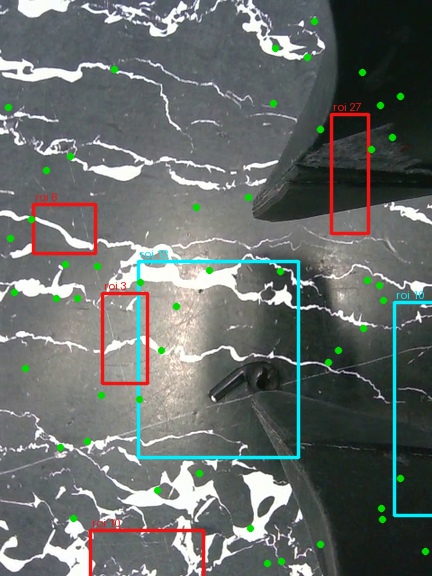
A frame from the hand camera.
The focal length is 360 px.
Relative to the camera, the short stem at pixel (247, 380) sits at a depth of 16.5 cm.
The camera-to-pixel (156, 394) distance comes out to 16.3 cm.
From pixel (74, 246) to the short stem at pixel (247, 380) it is 10.9 cm.
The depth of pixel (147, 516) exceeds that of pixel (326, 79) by 8.2 cm.
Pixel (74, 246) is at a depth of 17.9 cm.
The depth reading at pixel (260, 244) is 18.2 cm.
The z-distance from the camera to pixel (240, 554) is 14.8 cm.
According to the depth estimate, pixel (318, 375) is 16.6 cm from the camera.
